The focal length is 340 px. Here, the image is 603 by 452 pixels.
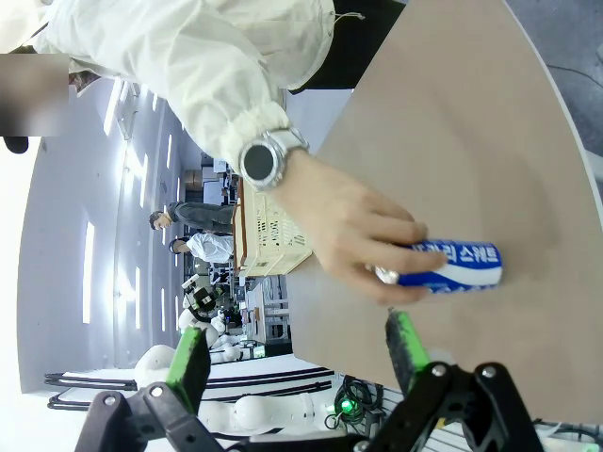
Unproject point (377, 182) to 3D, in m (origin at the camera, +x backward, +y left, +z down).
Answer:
(-0.625, -0.144, -0.095)

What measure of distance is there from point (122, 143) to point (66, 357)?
2946mm

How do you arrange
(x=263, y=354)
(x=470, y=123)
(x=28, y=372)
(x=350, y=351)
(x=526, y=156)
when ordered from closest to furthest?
(x=526, y=156) → (x=470, y=123) → (x=350, y=351) → (x=28, y=372) → (x=263, y=354)

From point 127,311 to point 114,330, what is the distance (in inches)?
22.21

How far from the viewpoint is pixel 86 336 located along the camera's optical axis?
2.77m

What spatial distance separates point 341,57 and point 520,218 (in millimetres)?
647

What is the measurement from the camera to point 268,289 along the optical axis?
4.03m

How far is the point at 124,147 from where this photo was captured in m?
4.22

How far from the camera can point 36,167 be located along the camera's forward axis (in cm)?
196.0

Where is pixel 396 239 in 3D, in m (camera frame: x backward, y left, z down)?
(-0.295, -0.085, 0.007)

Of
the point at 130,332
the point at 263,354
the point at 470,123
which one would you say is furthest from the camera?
the point at 130,332

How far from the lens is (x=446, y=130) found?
422mm

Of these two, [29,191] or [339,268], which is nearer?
[339,268]

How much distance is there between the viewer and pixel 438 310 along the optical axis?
44.7 centimetres

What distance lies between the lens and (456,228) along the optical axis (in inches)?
16.26

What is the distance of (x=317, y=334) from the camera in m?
0.99

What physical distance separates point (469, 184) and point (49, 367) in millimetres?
2893

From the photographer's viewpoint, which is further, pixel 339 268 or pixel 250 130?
pixel 250 130

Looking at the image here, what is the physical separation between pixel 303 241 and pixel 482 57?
75.6 centimetres

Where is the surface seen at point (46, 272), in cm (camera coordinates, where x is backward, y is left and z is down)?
(-213.6, 200.7, 31.8)

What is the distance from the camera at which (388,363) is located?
576mm

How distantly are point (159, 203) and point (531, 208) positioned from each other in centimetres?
587.7

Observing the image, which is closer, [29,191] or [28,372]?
[28,372]
